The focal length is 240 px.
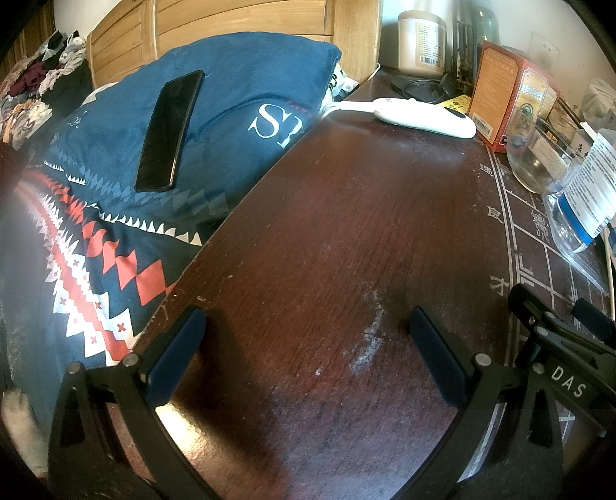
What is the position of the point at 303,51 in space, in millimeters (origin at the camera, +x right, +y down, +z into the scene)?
(-4, -351, 317)

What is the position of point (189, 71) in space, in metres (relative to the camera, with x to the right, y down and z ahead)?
(-0.249, -0.377, 0.356)

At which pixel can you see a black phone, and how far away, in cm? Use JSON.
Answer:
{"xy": [169, 132], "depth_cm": 35.3}

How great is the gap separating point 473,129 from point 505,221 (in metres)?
0.174

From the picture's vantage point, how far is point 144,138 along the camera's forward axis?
1.298 ft

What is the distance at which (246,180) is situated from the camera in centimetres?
31.1

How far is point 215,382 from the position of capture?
112mm

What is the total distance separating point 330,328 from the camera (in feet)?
0.432

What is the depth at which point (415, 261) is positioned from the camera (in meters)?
0.157

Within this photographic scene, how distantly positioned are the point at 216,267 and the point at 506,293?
224 mm

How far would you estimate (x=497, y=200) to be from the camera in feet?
0.652

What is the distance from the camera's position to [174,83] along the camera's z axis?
0.361 m

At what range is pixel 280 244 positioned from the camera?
0.558ft

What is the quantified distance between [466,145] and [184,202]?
0.433m

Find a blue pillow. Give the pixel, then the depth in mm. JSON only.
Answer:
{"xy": [239, 100], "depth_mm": 312}

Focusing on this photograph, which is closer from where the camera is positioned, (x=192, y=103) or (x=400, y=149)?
(x=400, y=149)

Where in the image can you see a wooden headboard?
(231, 19)

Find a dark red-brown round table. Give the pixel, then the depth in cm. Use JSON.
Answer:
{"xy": [346, 215], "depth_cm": 18.4}

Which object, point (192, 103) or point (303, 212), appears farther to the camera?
point (192, 103)

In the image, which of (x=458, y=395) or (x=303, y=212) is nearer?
(x=458, y=395)

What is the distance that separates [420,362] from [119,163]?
0.647 metres
